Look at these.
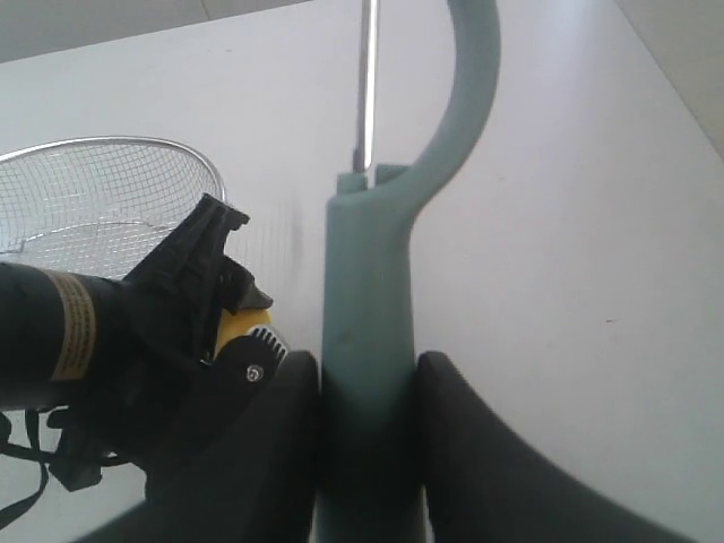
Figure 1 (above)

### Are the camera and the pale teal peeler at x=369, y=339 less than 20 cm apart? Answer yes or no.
Yes.

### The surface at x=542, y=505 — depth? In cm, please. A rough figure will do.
6 cm.

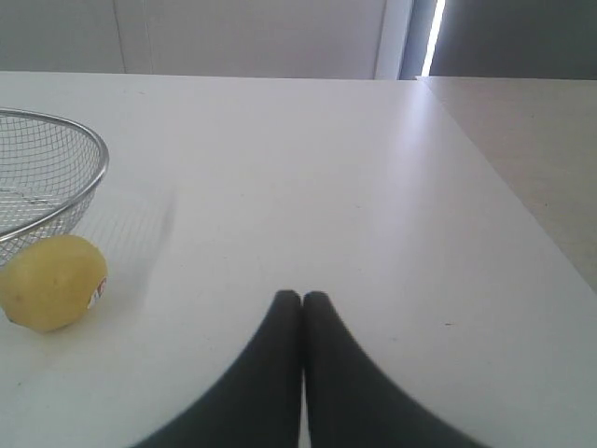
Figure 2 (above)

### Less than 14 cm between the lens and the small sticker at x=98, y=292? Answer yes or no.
No.

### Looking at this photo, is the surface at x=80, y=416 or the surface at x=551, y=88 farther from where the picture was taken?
The surface at x=551, y=88.

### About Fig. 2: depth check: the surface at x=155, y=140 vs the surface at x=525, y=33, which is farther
The surface at x=525, y=33.

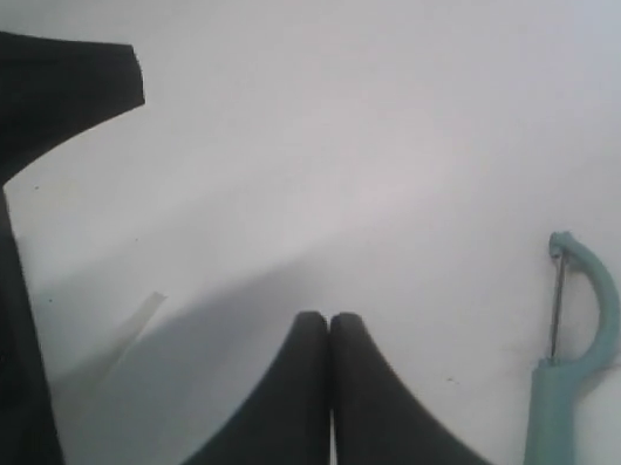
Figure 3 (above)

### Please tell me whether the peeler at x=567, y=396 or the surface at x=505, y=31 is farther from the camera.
The surface at x=505, y=31.

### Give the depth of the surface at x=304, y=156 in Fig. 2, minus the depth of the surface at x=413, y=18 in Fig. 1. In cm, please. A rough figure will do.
-11 cm.

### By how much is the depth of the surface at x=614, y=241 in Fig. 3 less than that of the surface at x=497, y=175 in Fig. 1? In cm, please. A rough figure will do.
19 cm.

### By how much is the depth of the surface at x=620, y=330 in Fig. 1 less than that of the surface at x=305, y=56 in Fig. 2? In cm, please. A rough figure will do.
69 cm.

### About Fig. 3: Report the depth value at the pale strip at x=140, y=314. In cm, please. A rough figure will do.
34 cm.

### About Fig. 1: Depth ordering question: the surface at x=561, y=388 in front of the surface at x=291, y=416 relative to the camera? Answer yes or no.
No.

